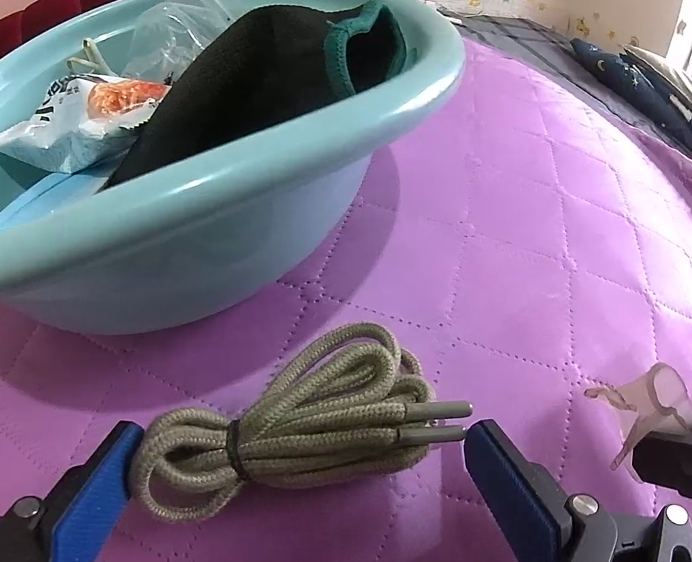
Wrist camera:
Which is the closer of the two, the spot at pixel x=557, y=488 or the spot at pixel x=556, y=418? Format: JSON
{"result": "spot at pixel x=557, y=488"}

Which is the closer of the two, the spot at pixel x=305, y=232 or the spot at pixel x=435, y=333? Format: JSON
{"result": "spot at pixel x=305, y=232"}

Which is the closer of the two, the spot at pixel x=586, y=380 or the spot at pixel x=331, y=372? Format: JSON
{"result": "spot at pixel x=331, y=372"}

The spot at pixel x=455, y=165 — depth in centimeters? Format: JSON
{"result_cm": 21.4}

